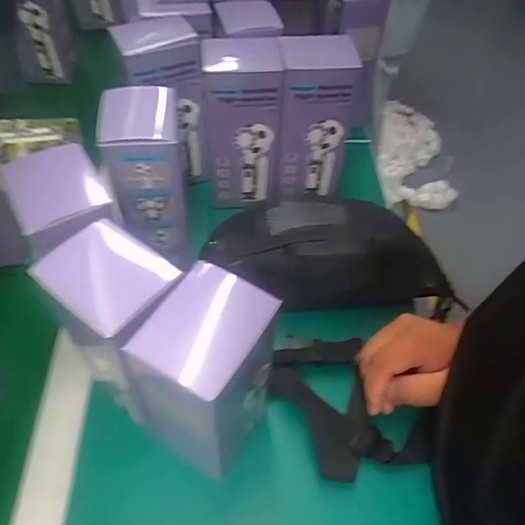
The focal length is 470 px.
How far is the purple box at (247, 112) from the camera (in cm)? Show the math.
Edge pixels: (241, 38), (245, 206)
Physical span ≈ 19.8 cm
Span in pixels = √((245 - 241)² + (206 - 38)²) = 168 px
Depth = focal length × physical span / span in pixels = 470 × 19.8 / 168 = 55.4 cm
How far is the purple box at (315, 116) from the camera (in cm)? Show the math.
Edge pixels: (321, 34), (319, 195)
Physical span ≈ 18.9 cm
Span in pixels = √((321 - 319)² + (195 - 34)²) = 161 px
Depth = focal length × physical span / span in pixels = 470 × 18.9 / 161 = 55.2 cm
